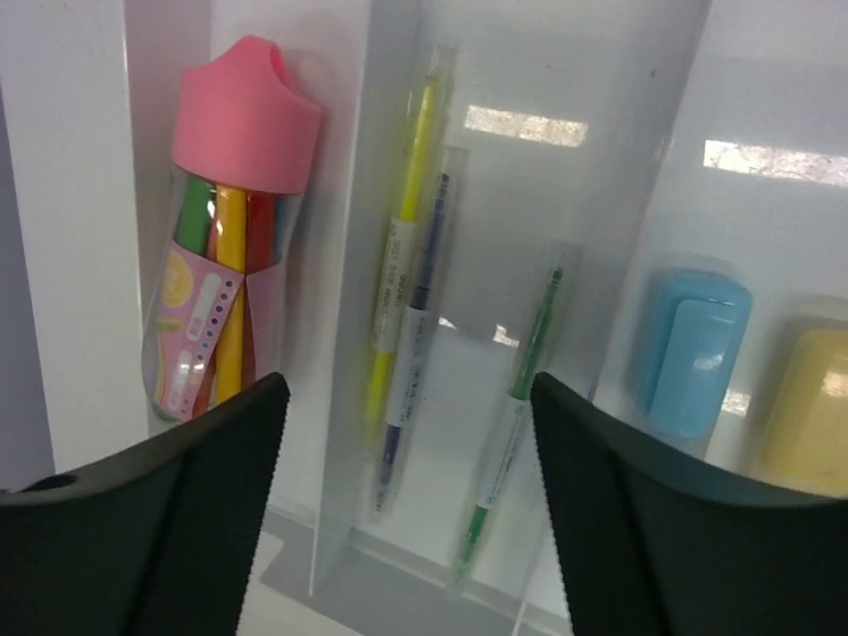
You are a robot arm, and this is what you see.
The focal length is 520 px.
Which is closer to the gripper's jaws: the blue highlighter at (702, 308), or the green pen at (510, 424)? The answer is the green pen.
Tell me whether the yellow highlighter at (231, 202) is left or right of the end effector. Left.
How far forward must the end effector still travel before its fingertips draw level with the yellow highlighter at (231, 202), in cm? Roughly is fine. Looks like 5 centimeters.
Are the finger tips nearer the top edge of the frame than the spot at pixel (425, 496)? Yes.
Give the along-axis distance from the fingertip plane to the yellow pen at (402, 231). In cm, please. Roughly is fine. The yellow pen at (402, 231): 6 centimeters.
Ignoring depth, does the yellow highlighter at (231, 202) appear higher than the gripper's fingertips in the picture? Yes.
